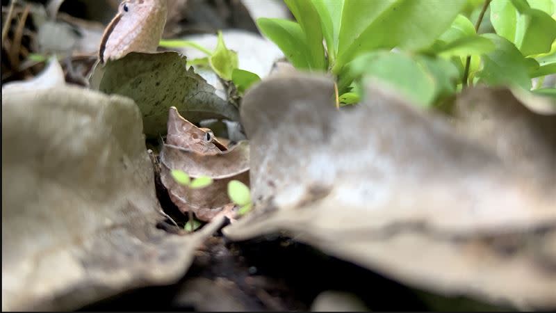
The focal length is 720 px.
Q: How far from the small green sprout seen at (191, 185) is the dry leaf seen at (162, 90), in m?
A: 0.057 m
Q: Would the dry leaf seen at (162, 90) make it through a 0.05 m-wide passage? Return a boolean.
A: true
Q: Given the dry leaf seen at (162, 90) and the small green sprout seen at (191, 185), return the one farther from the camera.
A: the dry leaf
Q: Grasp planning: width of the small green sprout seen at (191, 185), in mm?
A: 10 mm
